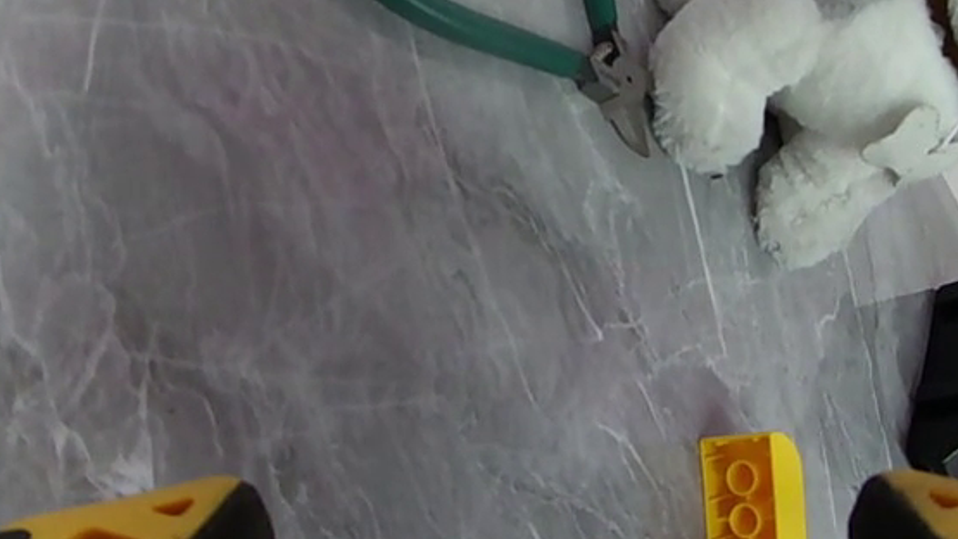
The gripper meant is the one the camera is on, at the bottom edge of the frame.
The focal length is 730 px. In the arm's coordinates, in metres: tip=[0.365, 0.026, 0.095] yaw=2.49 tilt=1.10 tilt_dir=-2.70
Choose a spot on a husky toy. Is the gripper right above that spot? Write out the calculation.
Husky toy: pixel (915, 28)
Spot straight below the gripper: (315, 488)
Offset right in the image ≈ 0.147 m
Offset up in the image ≈ 0.146 m
Image right, in the arm's axes = (cos(yaw), sin(yaw)) = (cos(2.49), sin(2.49)) = (-0.795, 0.606)
Image up, in the arm's axes = (-sin(yaw), cos(yaw)) = (-0.606, -0.795)
Move = offset right · image right + offset up · image up = 0.147 · (-0.795, 0.606) + 0.146 · (-0.606, -0.795) = (-0.205, -0.027) m
Target = tip + move = (0.365, 0.026) + (-0.205, -0.027) = (0.160, -0.001) m
Length of the move = √((-0.205)² + (-0.027)²) = 0.207 m
Lined up (within 0.02 m)? 0.207 ≥ 0.02, so no
